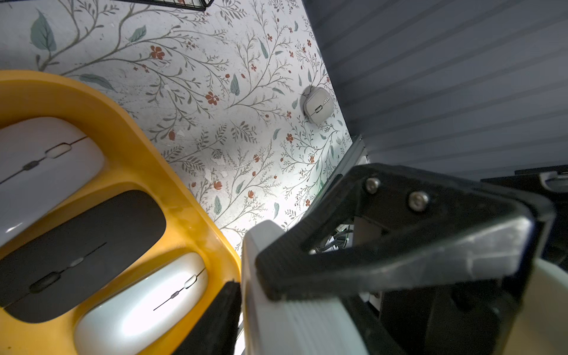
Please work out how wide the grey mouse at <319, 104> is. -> Approx. 3 inches
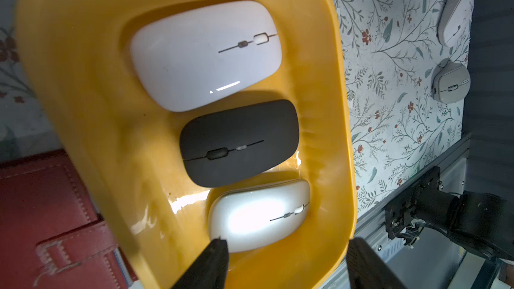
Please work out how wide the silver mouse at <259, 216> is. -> Approx. 2 inches
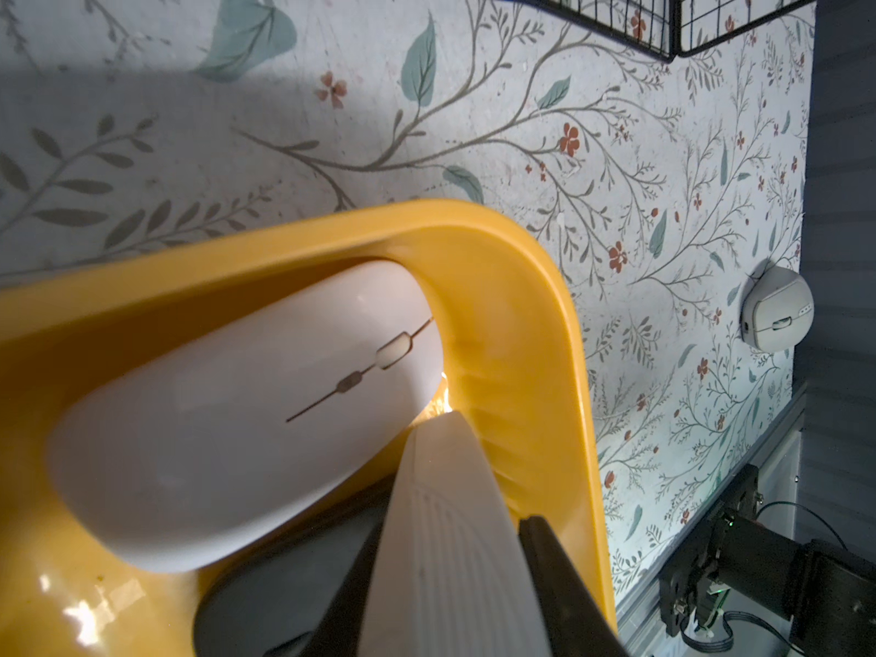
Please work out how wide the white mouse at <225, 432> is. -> Approx. 2 inches
